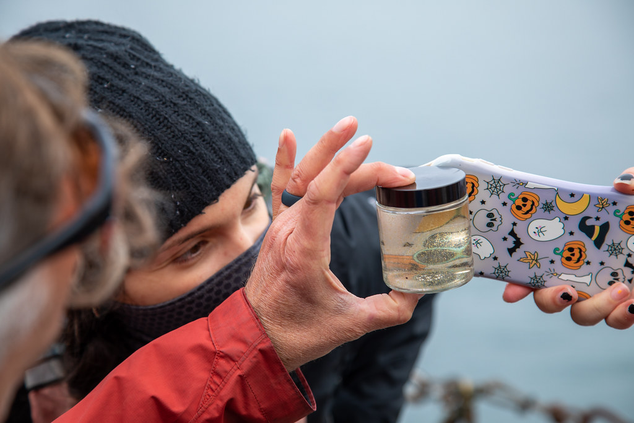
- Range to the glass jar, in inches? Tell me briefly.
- 20 inches from the camera.
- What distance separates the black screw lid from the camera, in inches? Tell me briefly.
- Somewhere near 20 inches.
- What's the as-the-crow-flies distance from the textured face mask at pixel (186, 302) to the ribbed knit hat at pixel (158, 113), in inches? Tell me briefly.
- About 7 inches apart.
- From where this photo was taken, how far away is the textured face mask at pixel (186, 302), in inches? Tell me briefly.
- Roughly 26 inches.
